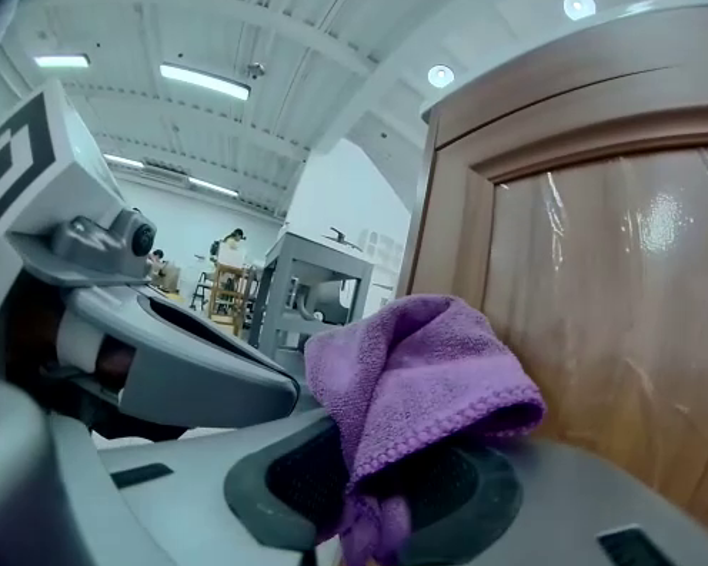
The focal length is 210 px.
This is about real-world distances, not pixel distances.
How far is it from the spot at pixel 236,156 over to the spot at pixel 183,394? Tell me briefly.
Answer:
Roughly 499.0 centimeters.
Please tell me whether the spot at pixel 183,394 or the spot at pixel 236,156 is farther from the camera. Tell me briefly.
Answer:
The more distant is the spot at pixel 236,156.
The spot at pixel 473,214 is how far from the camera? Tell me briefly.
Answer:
I'd estimate 12.3 centimeters.
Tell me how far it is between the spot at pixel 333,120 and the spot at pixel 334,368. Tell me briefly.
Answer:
Looks like 306.5 centimeters.
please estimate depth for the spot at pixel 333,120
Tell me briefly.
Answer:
Somewhere near 236.1 centimeters.
